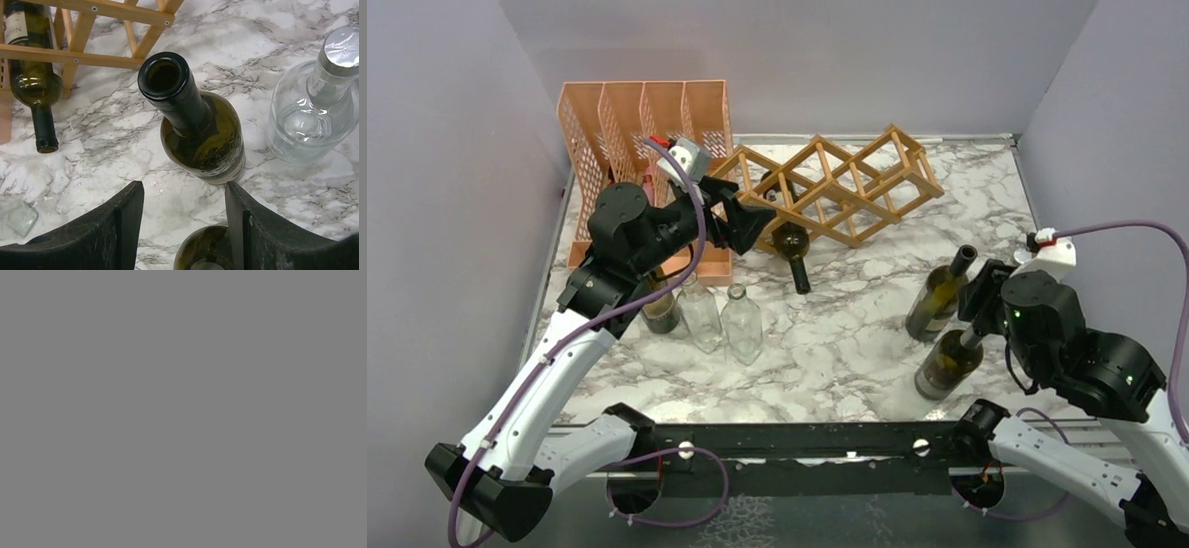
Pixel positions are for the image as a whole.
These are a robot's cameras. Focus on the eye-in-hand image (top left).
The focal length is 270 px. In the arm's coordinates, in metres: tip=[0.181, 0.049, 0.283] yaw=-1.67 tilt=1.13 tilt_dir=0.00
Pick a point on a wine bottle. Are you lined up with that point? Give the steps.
Wine bottle: pixel (199, 254)
Where the gripper would land, going straight down: (231, 209)
Offset right in the picture ≈ -0.008 m
Offset up in the picture ≈ -0.042 m
Picture right, in the arm's axes = (cos(yaw), sin(yaw)) = (cos(-1.67), sin(-1.67)) = (-0.099, -0.995)
Picture up, in the arm's axes = (-sin(yaw), cos(yaw)) = (0.995, -0.099)
Move = offset right × picture right + offset up × picture up = -0.008 × (-0.099, -0.995) + (-0.042) × (0.995, -0.099) = (-0.041, 0.012) m
Goal = tip + move = (0.181, 0.049) + (-0.041, 0.012) = (0.140, 0.061) m
Length of the move = √((-0.041)² + 0.012²) = 0.043 m
Lined up (within 0.02 m)? 0.043 ≥ 0.02, so no
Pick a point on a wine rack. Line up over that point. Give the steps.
Wine rack: pixel (84, 56)
Where the gripper would land, going straight down: (231, 209)
Offset right in the picture ≈ -0.209 m
Offset up in the picture ≈ 0.230 m
Picture right, in the arm's axes = (cos(yaw), sin(yaw)) = (cos(-1.67), sin(-1.67)) = (-0.099, -0.995)
Picture up, in the arm's axes = (-sin(yaw), cos(yaw)) = (0.995, -0.099)
Move = offset right × picture right + offset up × picture up = -0.209 × (-0.099, -0.995) + 0.230 × (0.995, -0.099) = (0.250, 0.185) m
Goal = tip + move = (0.181, 0.049) + (0.250, 0.185) = (0.431, 0.234) m
Length of the move = √(0.250² + 0.185²) = 0.311 m
Lined up to begin with (within 0.02 m)? 0.311 ≥ 0.02, so no
